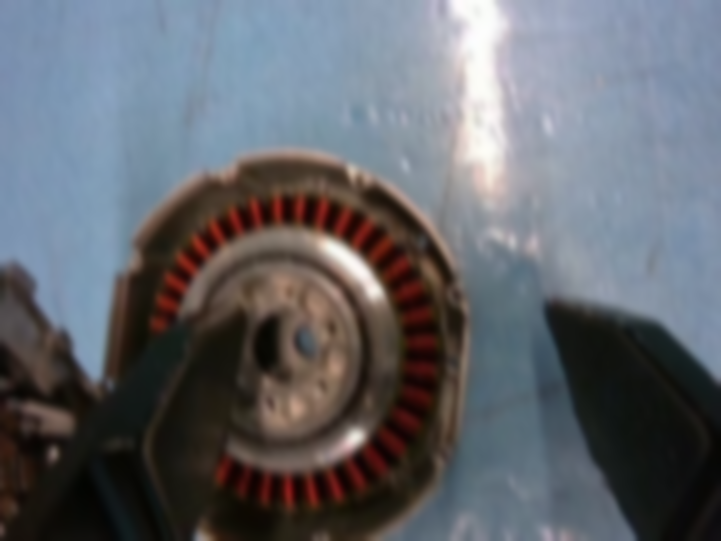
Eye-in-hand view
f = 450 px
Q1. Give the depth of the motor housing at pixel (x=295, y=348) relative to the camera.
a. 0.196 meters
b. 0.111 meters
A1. b

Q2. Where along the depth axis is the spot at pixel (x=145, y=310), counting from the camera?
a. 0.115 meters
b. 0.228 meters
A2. a

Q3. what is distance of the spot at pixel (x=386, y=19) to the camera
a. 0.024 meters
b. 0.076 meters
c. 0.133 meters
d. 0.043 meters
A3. c

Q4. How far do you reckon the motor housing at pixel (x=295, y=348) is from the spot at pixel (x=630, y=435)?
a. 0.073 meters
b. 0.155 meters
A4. a

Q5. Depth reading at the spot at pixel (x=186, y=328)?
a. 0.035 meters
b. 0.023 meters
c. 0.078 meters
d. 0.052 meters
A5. c

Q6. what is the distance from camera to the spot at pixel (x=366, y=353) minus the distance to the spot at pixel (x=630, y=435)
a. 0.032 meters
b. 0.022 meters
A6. a

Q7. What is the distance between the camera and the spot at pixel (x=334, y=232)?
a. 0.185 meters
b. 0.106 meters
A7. b

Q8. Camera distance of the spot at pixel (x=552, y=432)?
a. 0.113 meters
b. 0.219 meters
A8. a

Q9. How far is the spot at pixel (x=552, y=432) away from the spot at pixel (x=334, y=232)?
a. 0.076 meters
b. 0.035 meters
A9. a

